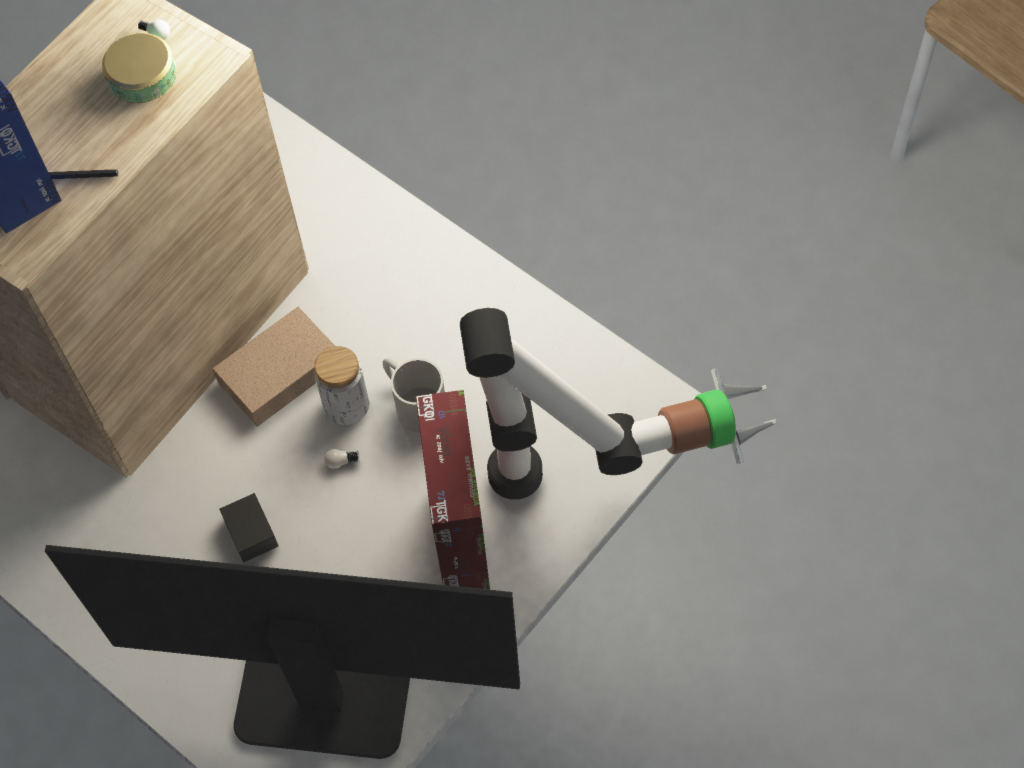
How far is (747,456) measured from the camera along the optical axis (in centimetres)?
341.5

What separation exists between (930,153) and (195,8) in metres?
1.710

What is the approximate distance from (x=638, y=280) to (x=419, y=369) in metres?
1.280

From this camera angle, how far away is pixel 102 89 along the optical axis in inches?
82.23

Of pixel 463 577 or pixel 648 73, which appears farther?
pixel 648 73

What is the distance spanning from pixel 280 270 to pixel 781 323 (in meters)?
1.398

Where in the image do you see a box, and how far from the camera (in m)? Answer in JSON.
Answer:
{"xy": [273, 366], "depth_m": 2.438}

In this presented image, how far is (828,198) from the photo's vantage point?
3.693 meters

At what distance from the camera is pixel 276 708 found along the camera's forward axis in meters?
2.241

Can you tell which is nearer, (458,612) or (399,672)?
(458,612)

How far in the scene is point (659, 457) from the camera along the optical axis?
240.2 centimetres

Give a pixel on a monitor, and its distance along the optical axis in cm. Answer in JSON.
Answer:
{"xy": [302, 639], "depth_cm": 200.0}

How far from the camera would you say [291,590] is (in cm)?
192.4

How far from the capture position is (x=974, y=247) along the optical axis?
3.624 meters

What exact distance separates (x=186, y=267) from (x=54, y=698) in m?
1.310

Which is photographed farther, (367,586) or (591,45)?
(591,45)

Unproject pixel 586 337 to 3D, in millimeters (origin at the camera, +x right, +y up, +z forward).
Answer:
(108, 68, 2495)

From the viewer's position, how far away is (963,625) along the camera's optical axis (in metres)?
3.238

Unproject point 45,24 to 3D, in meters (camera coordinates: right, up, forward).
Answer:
(-1.084, 0.836, 3.984)
